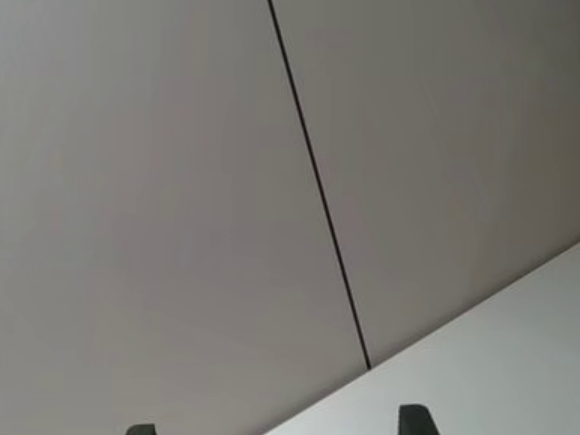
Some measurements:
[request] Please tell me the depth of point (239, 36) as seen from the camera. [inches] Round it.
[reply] It's roughly 20 in from the lens.
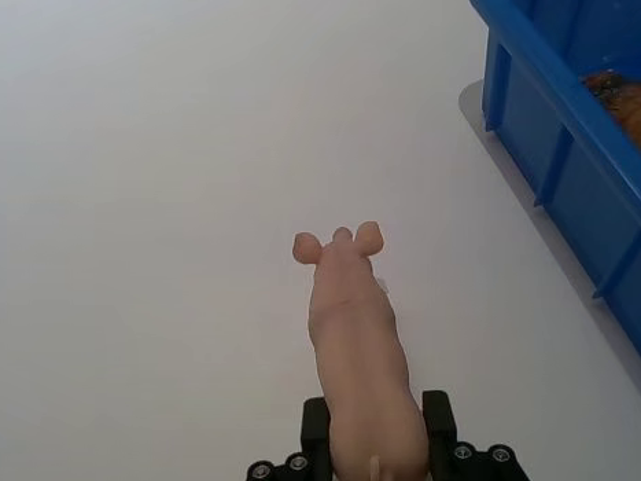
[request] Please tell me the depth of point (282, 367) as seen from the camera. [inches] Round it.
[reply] It's roughly 8 in from the lens.
